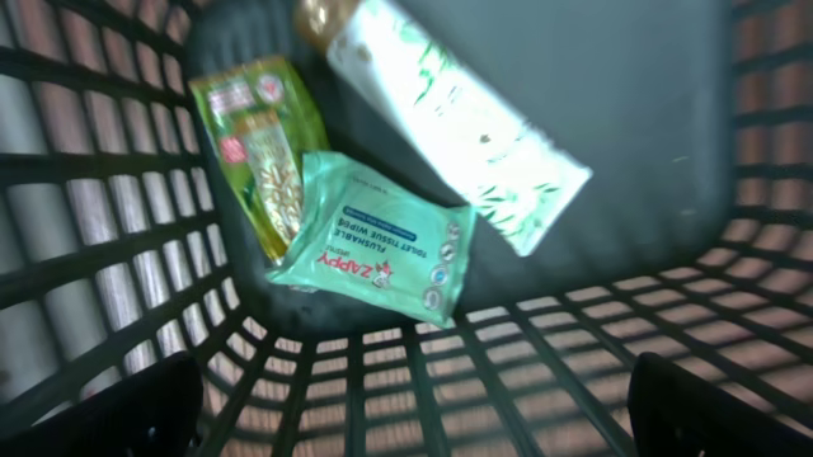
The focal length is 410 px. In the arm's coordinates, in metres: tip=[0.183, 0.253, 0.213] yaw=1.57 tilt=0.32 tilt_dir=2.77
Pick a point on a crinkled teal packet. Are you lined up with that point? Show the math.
Crinkled teal packet: pixel (379, 246)
Spot straight below the gripper: (376, 245)
Error right in the image ≈ 0.002 m
Error up in the image ≈ -0.001 m
Image right, in the arm's axes = (cos(yaw), sin(yaw)) = (cos(1.57), sin(1.57)) = (0.001, 1.000)
Image up, in the arm's axes = (-sin(yaw), cos(yaw)) = (-1.000, 0.001)
Move = error right · image right + error up · image up = 0.002 · (0.001, 1.000) + (-0.001) · (-1.000, 0.001) = (0.001, 0.002) m
Target = tip + move = (0.183, 0.253) + (0.001, 0.002) = (0.184, 0.255) m
Length of the move = √(0.001² + 0.002²) = 0.002 m
Lined up (within 0.02 m)? 0.002 < 0.02, so yes
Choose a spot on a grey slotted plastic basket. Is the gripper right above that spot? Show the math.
Grey slotted plastic basket: pixel (503, 386)
Spot straight below the gripper: (376, 245)
Error right in the image ≈ 0.063 m
Error up in the image ≈ -0.064 m
Image right, in the arm's axes = (cos(yaw), sin(yaw)) = (cos(1.57), sin(1.57)) = (0.001, 1.000)
Image up, in the arm's axes = (-sin(yaw), cos(yaw)) = (-1.000, 0.001)
Move = error right · image right + error up · image up = 0.063 · (0.001, 1.000) + (-0.064) · (-1.000, 0.001) = (0.064, 0.063) m
Target = tip + move = (0.183, 0.253) + (0.064, 0.063) = (0.247, 0.316) m
Length of the move = √(0.064² + 0.063²) = 0.090 m
Lined up (within 0.02 m)? 0.090 ≥ 0.02, so no
